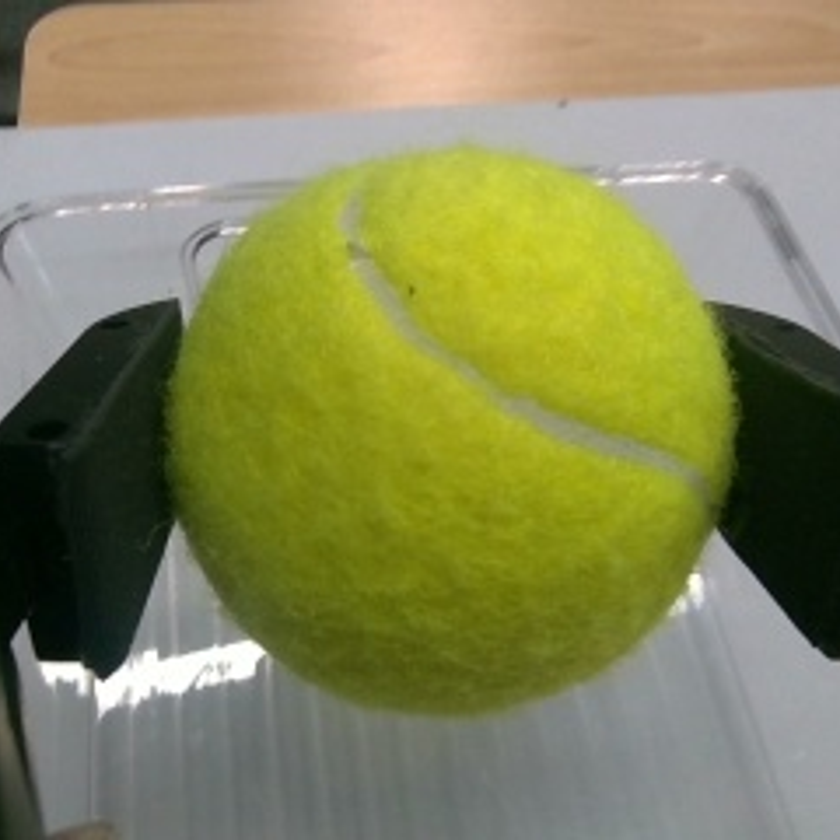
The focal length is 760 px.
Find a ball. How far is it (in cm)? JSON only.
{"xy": [453, 428], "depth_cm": 7.4}
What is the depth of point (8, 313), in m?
0.15
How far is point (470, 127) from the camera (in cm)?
27.4
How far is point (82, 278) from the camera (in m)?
0.16
